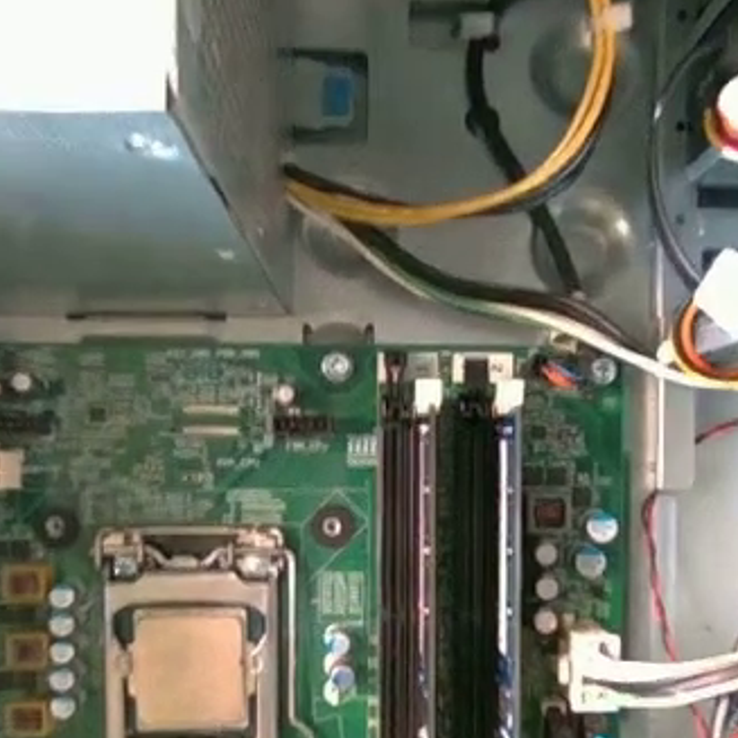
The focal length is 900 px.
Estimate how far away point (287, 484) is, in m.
0.245
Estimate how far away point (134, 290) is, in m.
0.215
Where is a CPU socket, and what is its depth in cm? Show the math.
Location: (195, 599)
Edge pixels: (107, 659), (290, 659)
Size in pixels = 290 - 107 = 183 px
Physical size ~ 4.9 cm
Depth = focal length * physical size / size in pixels = 900 * 4.9 / 183 = 24.1 cm
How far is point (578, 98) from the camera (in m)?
0.256
